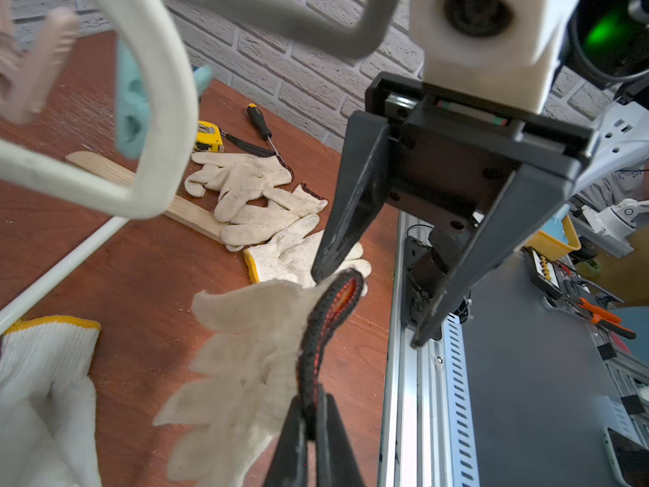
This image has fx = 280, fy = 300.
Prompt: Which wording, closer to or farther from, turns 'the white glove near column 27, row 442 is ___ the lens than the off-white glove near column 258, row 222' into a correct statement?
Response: closer to

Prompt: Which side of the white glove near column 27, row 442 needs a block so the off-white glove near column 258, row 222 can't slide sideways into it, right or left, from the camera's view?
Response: right

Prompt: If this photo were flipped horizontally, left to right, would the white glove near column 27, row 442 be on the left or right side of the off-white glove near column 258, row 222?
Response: right

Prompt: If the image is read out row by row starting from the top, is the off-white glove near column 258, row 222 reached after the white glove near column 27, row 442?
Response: no

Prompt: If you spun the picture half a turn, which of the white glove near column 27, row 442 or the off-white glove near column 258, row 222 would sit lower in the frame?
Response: the off-white glove

